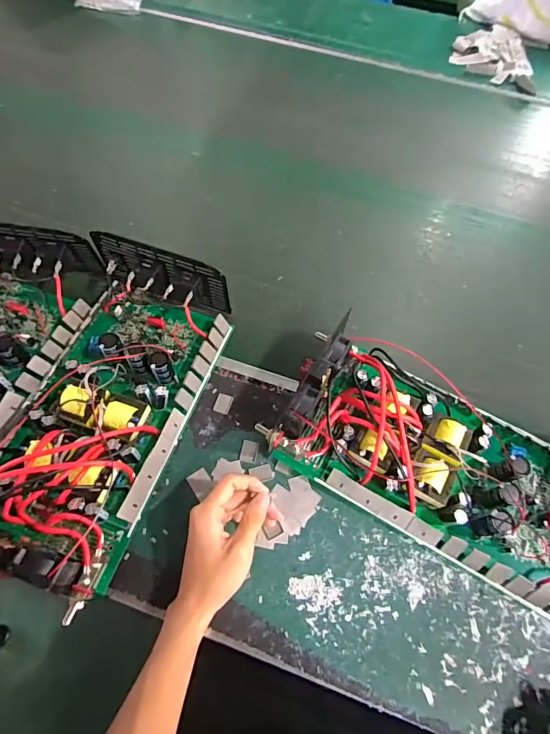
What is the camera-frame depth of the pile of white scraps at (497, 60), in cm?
91.8
